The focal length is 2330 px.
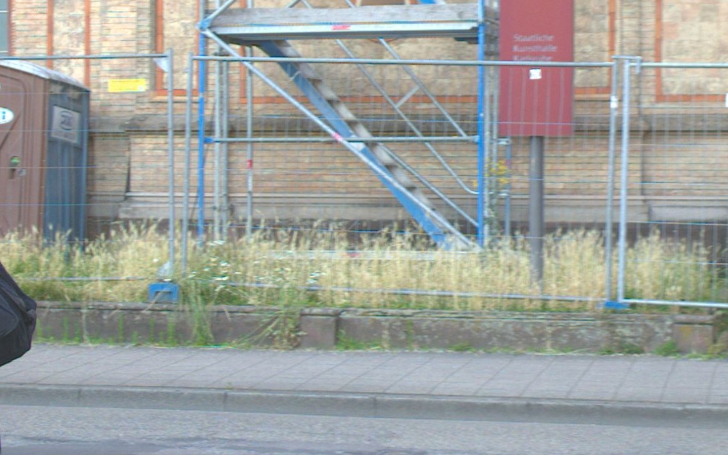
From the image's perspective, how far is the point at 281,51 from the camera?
22.7 metres

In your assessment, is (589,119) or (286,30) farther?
(286,30)

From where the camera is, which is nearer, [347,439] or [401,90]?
[347,439]

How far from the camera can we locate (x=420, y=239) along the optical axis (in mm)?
18758

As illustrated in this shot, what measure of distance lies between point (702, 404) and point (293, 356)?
374cm

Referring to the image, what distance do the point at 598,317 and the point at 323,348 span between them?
6.98ft

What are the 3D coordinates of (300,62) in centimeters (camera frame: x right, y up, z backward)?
(-50, 130, -1845)

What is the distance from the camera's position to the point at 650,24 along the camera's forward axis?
2175cm

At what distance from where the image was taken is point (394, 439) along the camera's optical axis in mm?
13875

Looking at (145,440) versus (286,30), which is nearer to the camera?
(145,440)

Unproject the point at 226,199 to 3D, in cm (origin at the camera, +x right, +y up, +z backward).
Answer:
(-134, 27, -2270)

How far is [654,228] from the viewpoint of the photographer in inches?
849

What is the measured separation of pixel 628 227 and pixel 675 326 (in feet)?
2.71

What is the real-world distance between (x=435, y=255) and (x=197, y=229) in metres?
2.31

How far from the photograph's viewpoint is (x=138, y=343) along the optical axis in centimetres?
1830

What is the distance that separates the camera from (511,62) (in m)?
22.0

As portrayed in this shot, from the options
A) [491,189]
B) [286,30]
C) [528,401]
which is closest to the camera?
[528,401]

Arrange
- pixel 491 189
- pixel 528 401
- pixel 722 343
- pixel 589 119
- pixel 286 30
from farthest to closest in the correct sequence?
1. pixel 491 189
2. pixel 286 30
3. pixel 589 119
4. pixel 722 343
5. pixel 528 401

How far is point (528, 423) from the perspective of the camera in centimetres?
1503

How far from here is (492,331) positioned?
17.7 m

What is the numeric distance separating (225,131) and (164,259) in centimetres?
346

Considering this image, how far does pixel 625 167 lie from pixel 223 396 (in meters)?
7.41

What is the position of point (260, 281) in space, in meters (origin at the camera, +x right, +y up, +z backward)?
(-0.83, -0.43, -18.63)
